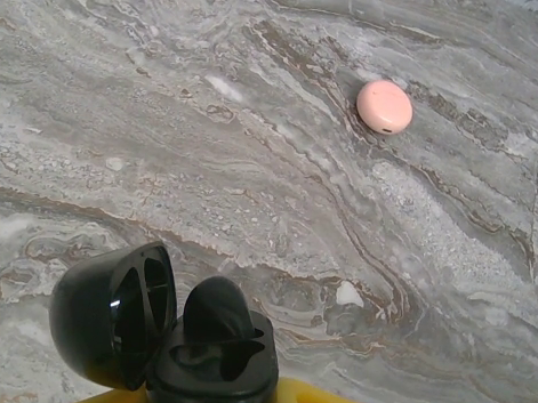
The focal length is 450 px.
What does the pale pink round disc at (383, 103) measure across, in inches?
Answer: 2 in
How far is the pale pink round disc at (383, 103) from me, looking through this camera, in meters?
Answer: 0.37 m
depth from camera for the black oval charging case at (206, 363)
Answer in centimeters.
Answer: 7 cm
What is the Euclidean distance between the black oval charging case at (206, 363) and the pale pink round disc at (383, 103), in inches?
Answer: 14 in
